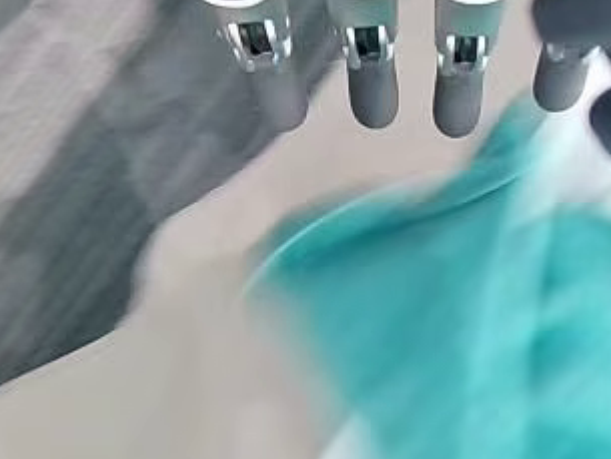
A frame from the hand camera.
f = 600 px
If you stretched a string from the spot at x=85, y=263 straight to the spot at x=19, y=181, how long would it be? ~9.8 centimetres
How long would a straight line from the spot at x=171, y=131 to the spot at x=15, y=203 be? ~15.4 centimetres
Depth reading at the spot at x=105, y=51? ~58.5 centimetres
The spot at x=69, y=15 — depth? ~56.9 centimetres
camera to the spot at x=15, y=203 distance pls ~60.7 centimetres
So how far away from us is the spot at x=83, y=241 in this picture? ~62.8 centimetres
